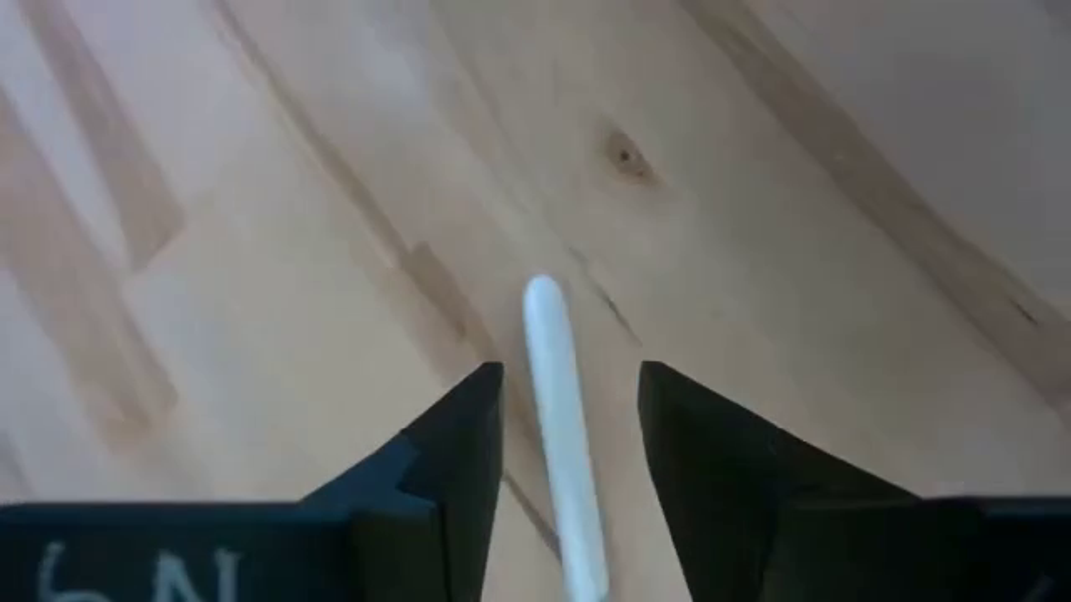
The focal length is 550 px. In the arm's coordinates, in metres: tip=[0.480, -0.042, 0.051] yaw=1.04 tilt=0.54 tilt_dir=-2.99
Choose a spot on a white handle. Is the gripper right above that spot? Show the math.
White handle: pixel (556, 385)
Where the gripper would land: (632, 373)
Error right in the image ≈ -0.020 m
Error up in the image ≈ -0.004 m
Image right, in the arm's axes = (cos(yaw), sin(yaw)) = (cos(1.04), sin(1.04)) = (0.506, 0.862)
Image up, in the arm's axes = (-sin(yaw), cos(yaw)) = (-0.862, 0.506)
Move = error right × image right + error up × image up = -0.020 × (0.506, 0.862) + (-0.004) × (-0.862, 0.506) = (-0.007, -0.019) m
Goal = tip + move = (0.480, -0.042) + (-0.007, -0.019) = (0.473, -0.061) m
Length of the move = √((-0.007)² + (-0.019)²) = 0.02025 m
Lined up (within 0.02 m)? 0.02025 ≥ 0.02, so no
